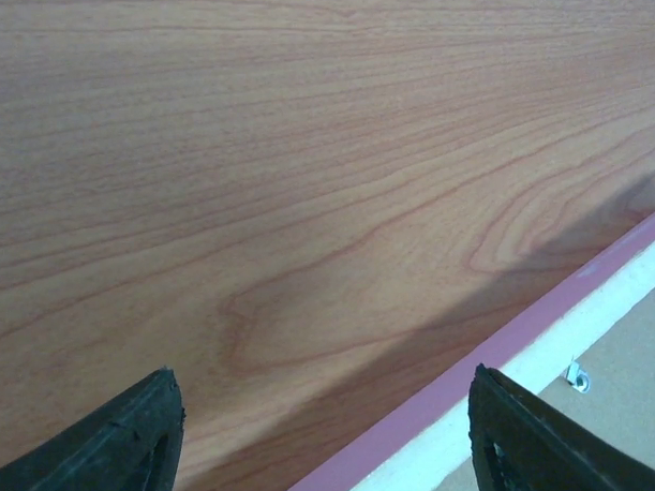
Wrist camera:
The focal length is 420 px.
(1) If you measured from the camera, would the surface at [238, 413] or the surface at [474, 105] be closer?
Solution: The surface at [238, 413].
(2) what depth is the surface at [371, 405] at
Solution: Around 12.9cm.
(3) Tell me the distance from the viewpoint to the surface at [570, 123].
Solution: Around 18.9cm.
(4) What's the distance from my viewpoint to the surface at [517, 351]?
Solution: Around 13.8cm.
